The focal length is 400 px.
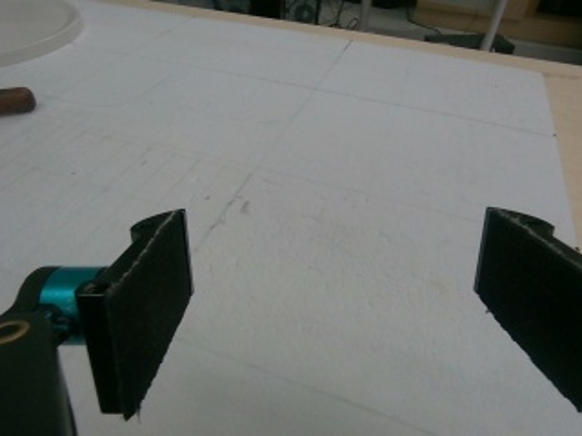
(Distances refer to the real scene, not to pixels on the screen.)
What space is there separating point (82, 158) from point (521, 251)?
26.9 centimetres

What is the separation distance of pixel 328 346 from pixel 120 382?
11.9 centimetres

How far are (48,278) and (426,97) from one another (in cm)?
33.5

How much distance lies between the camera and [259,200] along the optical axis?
0.791 ft

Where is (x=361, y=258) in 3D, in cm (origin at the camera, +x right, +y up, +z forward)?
(3.7, -2.2, 21.0)

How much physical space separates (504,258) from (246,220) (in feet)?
0.515

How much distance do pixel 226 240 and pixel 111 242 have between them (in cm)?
6.2

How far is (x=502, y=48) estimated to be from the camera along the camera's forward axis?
2095 millimetres

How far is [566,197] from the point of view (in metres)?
0.251

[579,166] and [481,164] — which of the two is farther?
[579,166]

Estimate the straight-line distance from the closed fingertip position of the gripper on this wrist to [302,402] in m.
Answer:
0.080

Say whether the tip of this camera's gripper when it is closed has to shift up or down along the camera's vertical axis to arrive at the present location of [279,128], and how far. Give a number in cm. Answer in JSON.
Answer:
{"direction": "up", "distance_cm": 7.5}

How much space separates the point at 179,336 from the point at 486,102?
31.3cm

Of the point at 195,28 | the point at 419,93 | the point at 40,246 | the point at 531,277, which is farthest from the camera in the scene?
the point at 195,28

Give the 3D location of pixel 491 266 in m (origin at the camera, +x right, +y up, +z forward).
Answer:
(0.049, -0.012, 0.096)

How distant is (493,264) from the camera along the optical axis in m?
0.095

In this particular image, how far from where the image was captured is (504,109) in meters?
0.332

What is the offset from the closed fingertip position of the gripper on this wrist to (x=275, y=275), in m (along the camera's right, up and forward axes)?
(-0.017, -0.023, 0.089)

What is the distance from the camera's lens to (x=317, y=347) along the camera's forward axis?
173 mm

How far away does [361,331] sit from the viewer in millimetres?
179

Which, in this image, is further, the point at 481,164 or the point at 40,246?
the point at 481,164

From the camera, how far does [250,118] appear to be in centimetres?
31.1

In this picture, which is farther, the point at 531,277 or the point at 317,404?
the point at 317,404

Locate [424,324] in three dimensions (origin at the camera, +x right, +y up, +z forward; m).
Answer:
(0.062, -0.049, 0.183)

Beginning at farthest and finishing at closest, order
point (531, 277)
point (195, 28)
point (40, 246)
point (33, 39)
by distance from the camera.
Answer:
point (195, 28)
point (33, 39)
point (40, 246)
point (531, 277)

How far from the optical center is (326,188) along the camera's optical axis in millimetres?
252

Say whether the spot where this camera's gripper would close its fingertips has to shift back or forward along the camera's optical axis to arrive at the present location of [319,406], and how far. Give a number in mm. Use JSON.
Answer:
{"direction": "forward", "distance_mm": 43}
